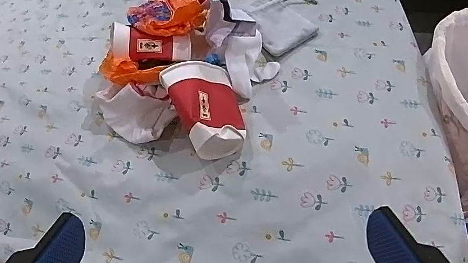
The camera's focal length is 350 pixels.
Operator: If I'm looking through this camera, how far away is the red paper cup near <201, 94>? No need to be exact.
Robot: 33cm.
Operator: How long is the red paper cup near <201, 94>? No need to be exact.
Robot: 10cm.
